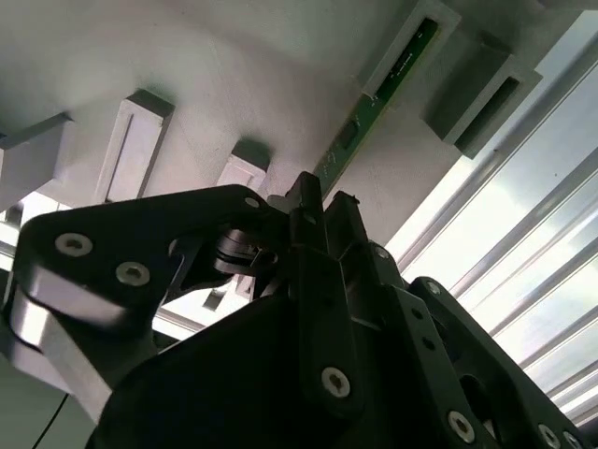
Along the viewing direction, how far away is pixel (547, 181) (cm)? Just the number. 17.5
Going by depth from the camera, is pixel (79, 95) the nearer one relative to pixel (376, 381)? Nope
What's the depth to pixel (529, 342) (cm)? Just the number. 23.1
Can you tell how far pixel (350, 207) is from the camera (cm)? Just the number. 14.1
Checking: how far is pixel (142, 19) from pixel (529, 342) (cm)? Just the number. 27.3
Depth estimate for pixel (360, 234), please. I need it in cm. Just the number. 12.9
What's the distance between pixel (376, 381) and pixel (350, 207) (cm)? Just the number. 7.3
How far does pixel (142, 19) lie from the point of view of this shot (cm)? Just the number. 14.1
